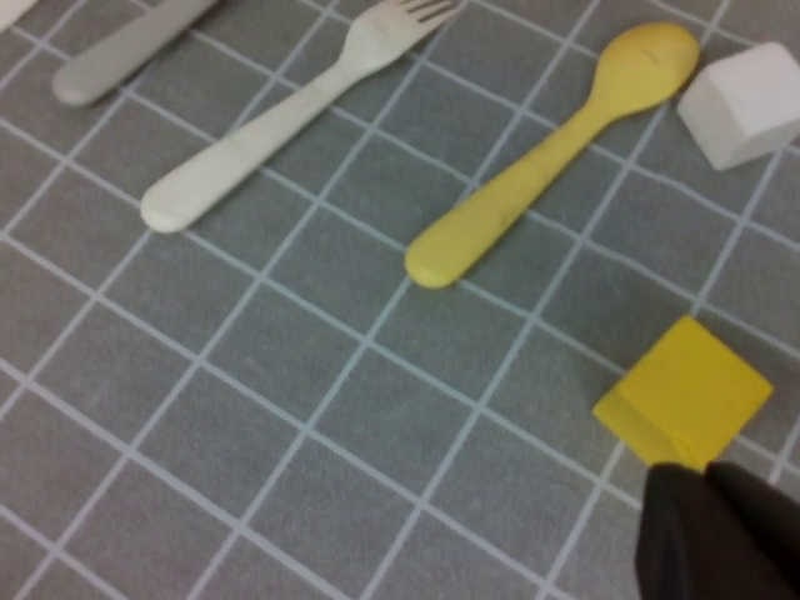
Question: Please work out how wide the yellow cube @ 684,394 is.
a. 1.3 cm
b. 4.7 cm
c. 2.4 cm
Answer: b. 4.7 cm

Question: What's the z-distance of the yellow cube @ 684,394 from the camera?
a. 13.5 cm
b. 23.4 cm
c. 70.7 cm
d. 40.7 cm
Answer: b. 23.4 cm

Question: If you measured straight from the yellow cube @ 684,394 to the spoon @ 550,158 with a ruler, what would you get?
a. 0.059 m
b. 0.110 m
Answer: b. 0.110 m

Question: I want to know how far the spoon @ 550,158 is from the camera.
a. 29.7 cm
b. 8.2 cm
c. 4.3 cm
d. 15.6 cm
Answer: a. 29.7 cm

